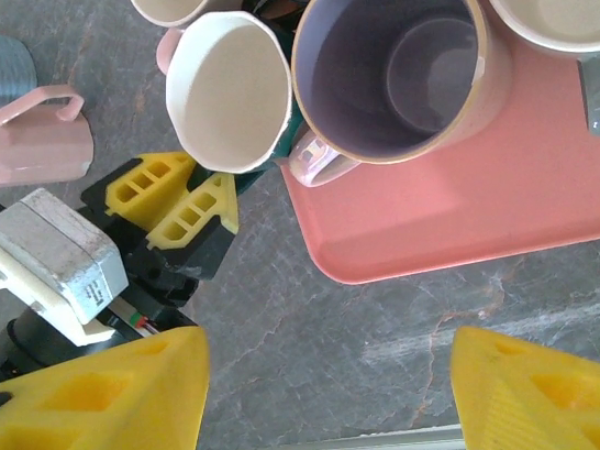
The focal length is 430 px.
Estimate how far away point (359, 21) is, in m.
0.226
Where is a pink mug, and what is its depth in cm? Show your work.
Pixel: (28, 142)
Edges: (27, 94), (34, 183)
Apparent size = √((34 − 27)² + (183 − 94)²) = 89 px
Physical size ≈ 9.0 cm
Depth = focal length × physical size ÷ apparent size = 430 × 9.0 ÷ 89 = 43.5 cm
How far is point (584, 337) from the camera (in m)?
0.267
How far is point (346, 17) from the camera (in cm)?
21.4
